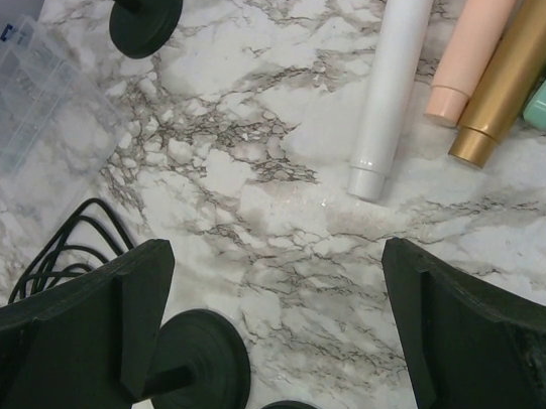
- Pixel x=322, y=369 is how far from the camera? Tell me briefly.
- Its depth is about 0.309m.
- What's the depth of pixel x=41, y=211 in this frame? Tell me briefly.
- Around 0.532m.
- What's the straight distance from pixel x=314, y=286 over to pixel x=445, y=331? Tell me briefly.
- It's about 0.236m.
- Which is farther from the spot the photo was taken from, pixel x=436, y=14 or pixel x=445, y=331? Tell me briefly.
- My answer is pixel x=436, y=14.
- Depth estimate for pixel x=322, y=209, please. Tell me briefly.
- Maybe 0.329m.
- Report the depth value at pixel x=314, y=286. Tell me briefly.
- 0.323m or so.
